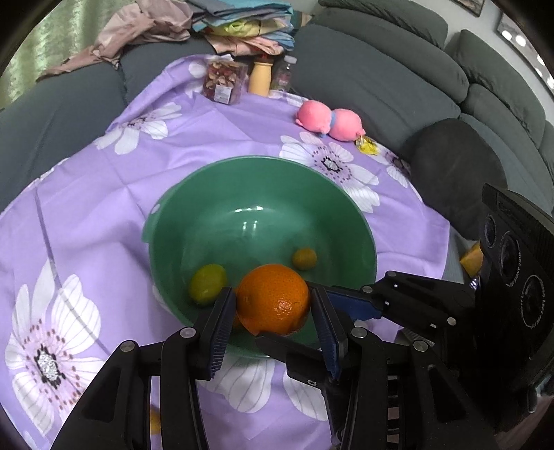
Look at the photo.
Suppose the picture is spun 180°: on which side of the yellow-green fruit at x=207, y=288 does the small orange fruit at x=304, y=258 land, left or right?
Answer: left
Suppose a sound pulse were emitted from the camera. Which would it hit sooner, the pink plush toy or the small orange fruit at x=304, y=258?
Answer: the small orange fruit
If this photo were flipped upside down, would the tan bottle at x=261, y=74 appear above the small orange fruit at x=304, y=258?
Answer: no
